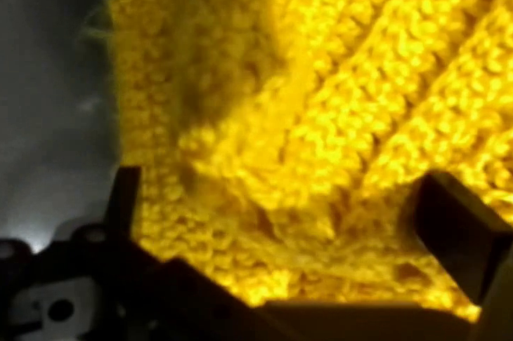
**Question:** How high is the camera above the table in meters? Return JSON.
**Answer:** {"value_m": 0.18}

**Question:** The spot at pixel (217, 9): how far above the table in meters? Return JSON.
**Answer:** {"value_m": 0.04}

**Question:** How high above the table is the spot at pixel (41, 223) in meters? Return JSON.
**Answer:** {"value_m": 0.00}

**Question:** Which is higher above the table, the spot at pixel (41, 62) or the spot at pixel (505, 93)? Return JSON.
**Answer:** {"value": "spot at pixel (505, 93)"}

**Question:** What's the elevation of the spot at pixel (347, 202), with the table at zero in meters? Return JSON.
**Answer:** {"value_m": 0.04}

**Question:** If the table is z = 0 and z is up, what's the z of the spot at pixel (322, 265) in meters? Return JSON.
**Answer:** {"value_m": 0.05}

